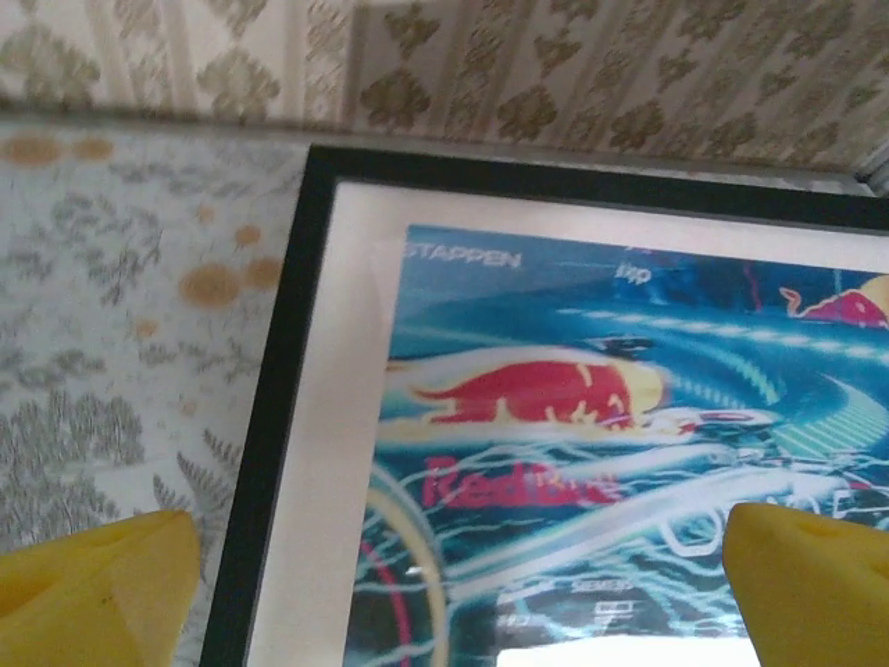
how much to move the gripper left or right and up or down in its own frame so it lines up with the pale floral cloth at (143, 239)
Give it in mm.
To center the pale floral cloth at (143, 239) on the tool axis, the gripper moves 227 millimeters to the left and 38 millimeters down.
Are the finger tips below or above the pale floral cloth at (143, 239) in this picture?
In the picture, the finger tips are below the pale floral cloth at (143, 239).
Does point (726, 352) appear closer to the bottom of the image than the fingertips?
No.
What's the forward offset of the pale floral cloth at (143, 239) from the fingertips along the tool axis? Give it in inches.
It's 12.4 inches.
